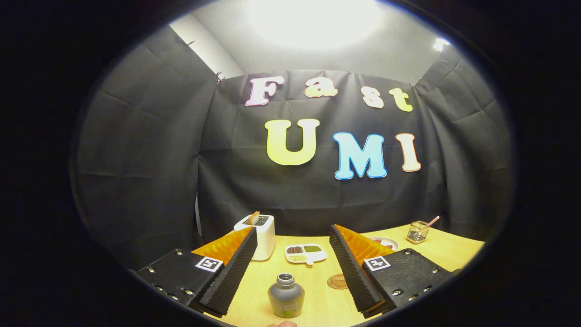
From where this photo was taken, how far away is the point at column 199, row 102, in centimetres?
79.3
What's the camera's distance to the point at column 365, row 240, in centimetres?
10.7
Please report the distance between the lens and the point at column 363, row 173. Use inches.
31.4
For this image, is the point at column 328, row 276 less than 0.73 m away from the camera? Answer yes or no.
Yes
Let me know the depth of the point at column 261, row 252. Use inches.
16.3
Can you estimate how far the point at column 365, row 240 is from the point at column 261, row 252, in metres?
0.428
